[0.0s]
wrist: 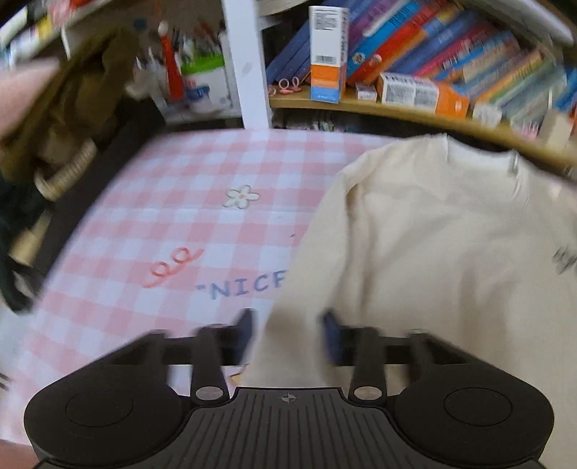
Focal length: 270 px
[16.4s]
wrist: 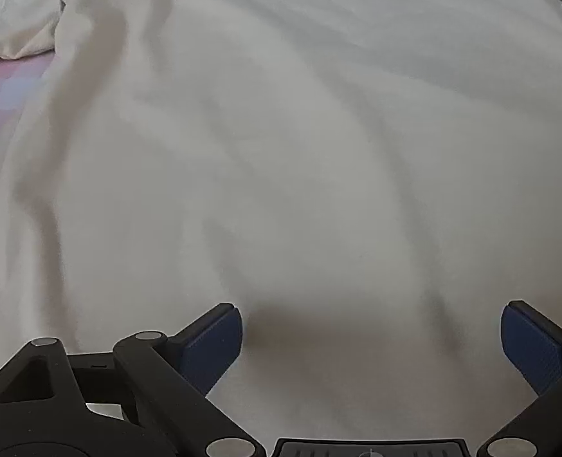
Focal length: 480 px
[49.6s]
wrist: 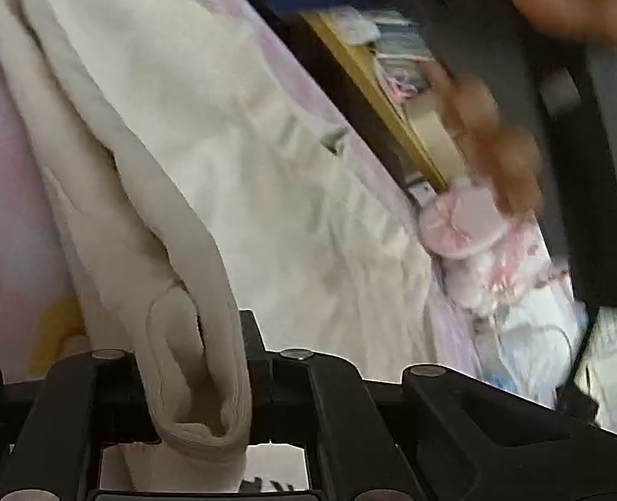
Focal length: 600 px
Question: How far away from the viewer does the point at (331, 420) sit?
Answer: 3.4 inches

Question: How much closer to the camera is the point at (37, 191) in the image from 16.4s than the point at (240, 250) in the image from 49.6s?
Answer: 4.7 inches

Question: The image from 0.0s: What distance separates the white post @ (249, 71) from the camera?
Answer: 12.7 inches

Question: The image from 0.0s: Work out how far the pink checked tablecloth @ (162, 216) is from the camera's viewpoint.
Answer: 10.8 inches

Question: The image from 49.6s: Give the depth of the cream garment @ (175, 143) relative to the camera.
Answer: 11.5 inches

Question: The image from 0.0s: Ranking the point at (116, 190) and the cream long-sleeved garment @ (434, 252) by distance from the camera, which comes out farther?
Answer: the point at (116, 190)

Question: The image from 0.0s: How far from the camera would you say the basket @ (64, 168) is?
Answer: 10.8 inches

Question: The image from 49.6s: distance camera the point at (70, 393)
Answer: 3.4 inches

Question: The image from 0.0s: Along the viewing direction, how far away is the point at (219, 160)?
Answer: 13.3 inches

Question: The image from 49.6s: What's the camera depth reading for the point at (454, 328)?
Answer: 28.6 inches

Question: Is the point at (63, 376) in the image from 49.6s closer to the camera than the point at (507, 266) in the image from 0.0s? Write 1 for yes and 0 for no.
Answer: 1

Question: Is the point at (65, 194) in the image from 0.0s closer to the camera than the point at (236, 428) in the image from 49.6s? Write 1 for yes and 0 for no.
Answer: 0

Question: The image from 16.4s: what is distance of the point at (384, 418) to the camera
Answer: 6.0 inches

